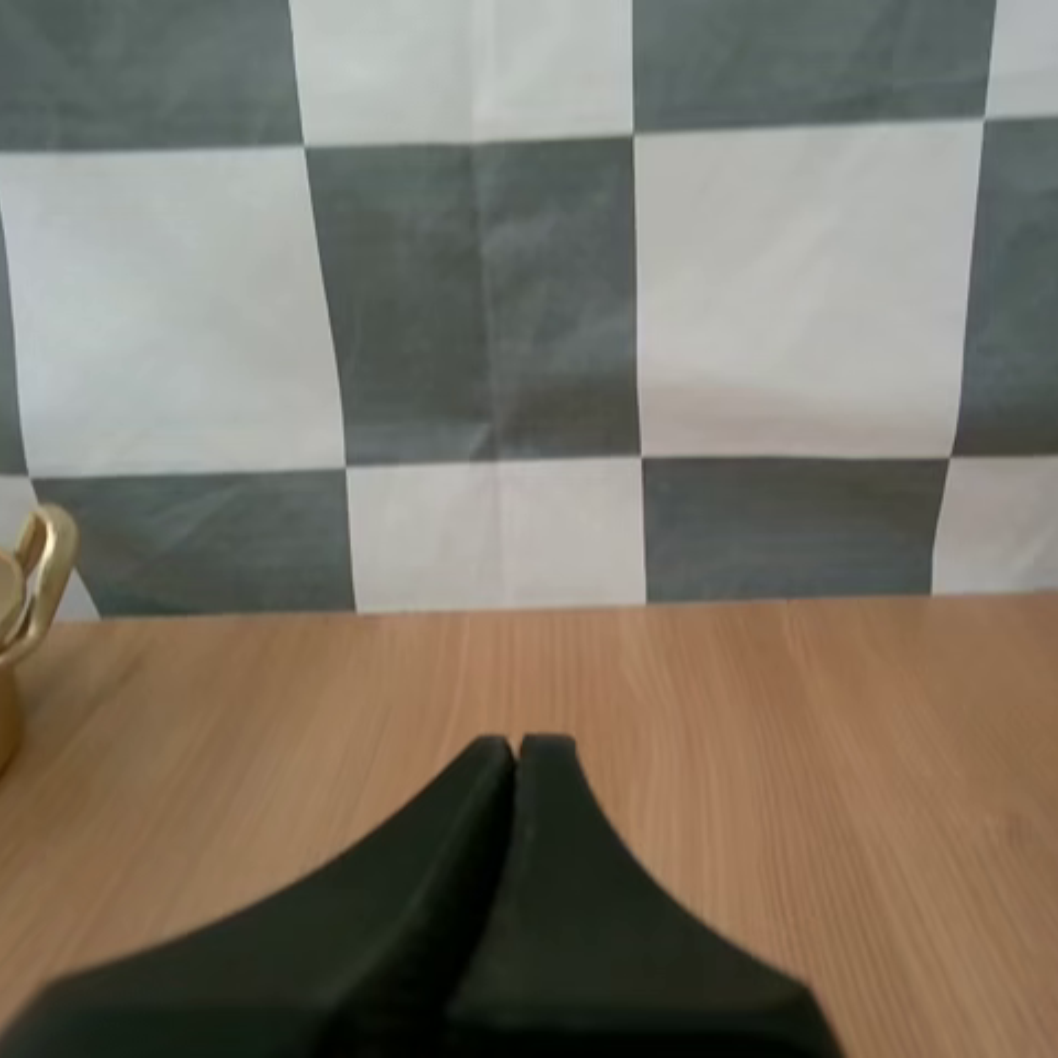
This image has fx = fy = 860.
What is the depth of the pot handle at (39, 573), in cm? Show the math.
Real span ≈ 7.0 cm
Edge pixels: (13, 664), (59, 508)
Apparent span = √((59 - 13)² + (664 - 508)²) = 163 px
Distance = focal length · real span / apparent span = 860 · 7.0 / 163 = 36.9 cm
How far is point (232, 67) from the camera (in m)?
0.393
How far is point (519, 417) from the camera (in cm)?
44.8
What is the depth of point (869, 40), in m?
0.376
